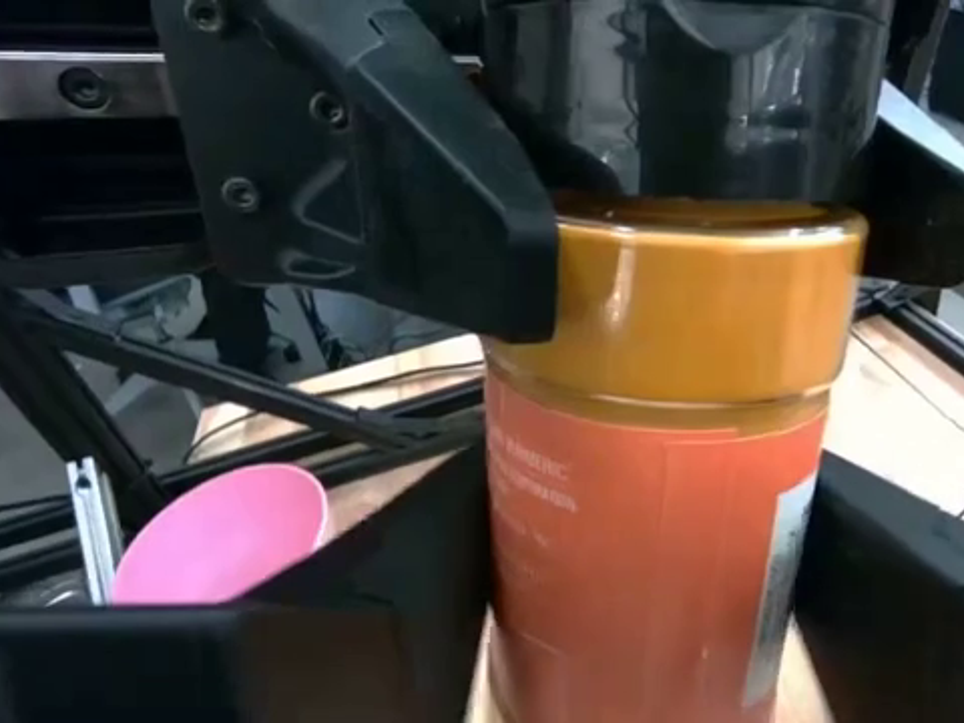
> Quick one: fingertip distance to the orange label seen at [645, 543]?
The orange label seen at [645, 543] is 1.6 in away.
